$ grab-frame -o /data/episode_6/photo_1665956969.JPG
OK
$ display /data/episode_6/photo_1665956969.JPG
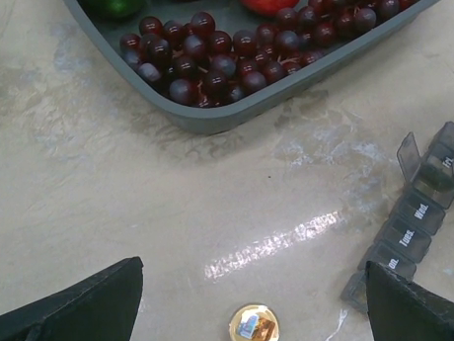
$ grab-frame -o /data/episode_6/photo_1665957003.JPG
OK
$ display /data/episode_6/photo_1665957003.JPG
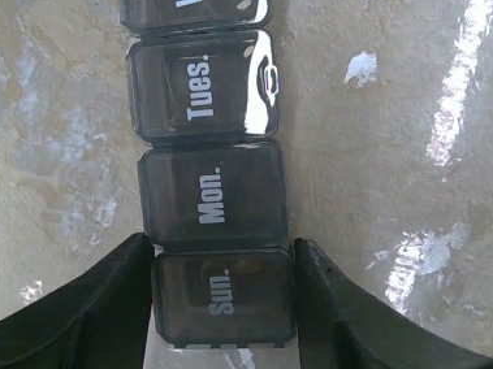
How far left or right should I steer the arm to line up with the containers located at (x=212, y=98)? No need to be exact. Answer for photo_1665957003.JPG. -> Left by 2 millimeters
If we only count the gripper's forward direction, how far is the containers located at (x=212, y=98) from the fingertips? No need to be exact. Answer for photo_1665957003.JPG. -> Around 18 millimeters
